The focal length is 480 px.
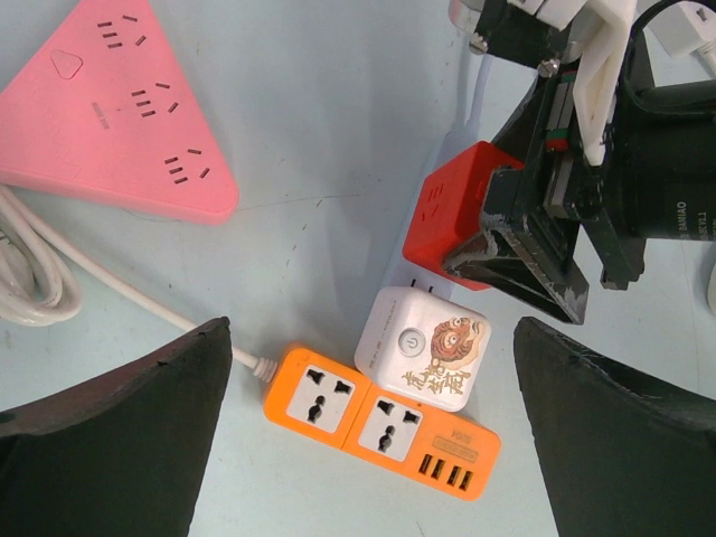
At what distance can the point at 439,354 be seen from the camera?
10.09 inches

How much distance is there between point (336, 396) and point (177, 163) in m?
0.168

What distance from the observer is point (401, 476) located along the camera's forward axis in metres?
0.340

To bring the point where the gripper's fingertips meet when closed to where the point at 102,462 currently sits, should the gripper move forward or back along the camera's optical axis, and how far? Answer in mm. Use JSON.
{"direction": "back", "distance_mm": 69}

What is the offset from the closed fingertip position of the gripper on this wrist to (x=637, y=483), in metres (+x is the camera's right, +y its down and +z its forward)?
(0.042, 0.017, -0.071)

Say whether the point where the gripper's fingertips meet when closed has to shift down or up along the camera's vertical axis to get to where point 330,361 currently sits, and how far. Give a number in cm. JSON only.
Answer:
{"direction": "down", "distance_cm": 3.9}

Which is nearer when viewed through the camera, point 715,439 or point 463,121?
point 715,439

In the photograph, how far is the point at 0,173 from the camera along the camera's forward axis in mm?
258

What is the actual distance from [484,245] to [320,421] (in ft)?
0.517

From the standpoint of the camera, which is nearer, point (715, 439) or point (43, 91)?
point (715, 439)

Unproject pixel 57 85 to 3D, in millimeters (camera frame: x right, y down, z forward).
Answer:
(-162, -99, 264)

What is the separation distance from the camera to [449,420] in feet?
1.032

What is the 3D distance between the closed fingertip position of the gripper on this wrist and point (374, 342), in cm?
12.2

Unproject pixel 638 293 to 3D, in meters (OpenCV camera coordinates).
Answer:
(0.230, 0.021, 0.384)

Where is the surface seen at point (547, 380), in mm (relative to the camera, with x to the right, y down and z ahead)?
(47, 28, 118)

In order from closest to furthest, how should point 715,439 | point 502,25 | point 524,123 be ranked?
point 715,439, point 502,25, point 524,123

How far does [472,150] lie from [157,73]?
188 mm

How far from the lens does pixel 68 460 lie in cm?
7.2

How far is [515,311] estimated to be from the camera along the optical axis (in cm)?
36.1

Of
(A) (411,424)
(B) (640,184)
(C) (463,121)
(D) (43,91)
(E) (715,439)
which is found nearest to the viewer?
(E) (715,439)

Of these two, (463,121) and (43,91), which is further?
(463,121)

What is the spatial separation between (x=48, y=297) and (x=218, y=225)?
0.337ft

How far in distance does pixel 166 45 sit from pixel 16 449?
0.282 metres

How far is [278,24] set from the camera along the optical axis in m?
0.330

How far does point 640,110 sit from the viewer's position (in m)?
0.159

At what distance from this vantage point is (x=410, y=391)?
25.3 cm
